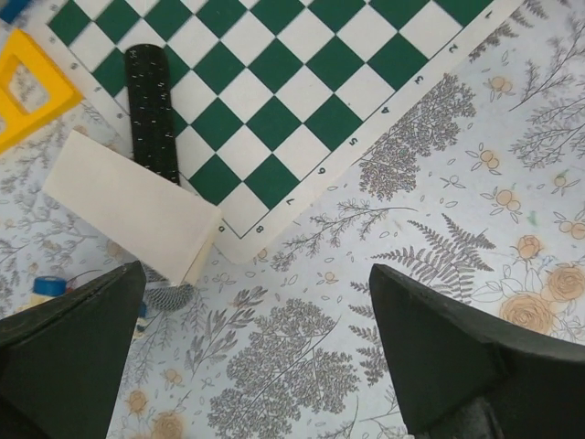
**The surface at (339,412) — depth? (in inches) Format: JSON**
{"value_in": 13.5}

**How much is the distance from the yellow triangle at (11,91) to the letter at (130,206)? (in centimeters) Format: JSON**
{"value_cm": 20.5}

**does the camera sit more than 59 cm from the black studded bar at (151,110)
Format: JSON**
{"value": false}

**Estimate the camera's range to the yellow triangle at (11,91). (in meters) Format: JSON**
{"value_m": 0.378}

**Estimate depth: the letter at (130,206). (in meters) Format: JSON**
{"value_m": 0.315}

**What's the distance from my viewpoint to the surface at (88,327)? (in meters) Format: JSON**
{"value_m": 0.098}

